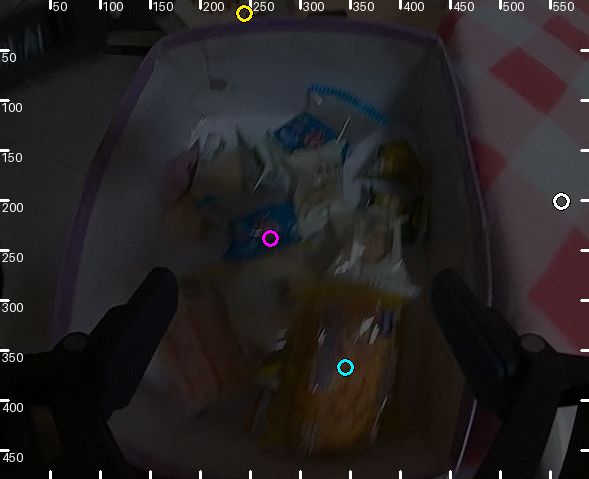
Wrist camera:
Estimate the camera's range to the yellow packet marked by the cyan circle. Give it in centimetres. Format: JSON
{"result_cm": 17.5}
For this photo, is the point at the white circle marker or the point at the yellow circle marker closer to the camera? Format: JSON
{"result": "point at the white circle marker"}
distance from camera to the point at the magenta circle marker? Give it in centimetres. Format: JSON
{"result_cm": 25.4}
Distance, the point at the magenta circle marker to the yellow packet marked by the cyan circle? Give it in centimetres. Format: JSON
{"result_cm": 11.4}
